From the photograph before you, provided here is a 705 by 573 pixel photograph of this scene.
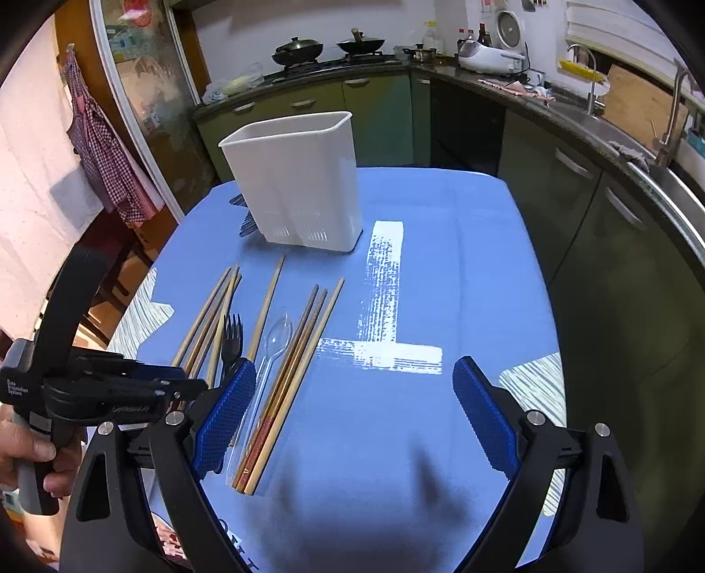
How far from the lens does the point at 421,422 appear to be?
203 millimetres

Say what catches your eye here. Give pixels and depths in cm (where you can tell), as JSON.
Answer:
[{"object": "sink", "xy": [651, 159]}, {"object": "spoon", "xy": [276, 339], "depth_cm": 27.2}]

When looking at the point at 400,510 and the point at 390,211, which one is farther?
the point at 390,211

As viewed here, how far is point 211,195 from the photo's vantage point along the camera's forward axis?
51.1 centimetres

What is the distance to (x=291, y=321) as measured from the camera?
283 mm

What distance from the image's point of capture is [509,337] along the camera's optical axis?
0.234 metres

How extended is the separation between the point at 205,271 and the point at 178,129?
4.277 feet

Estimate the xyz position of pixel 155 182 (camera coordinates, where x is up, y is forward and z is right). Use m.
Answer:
(0.472, 0.892, -0.852)

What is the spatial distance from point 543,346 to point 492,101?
2.820 feet

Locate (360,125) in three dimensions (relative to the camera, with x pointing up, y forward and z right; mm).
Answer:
(1000, 1432, 58)

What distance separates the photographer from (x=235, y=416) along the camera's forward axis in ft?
0.295

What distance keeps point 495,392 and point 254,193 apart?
1.015 ft

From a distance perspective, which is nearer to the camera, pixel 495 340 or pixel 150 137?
pixel 495 340

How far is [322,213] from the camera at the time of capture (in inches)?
11.37

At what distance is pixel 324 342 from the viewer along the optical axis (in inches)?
10.35

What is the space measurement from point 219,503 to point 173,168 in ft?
4.522

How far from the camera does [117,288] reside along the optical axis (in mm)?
1398

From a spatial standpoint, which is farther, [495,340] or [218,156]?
[218,156]
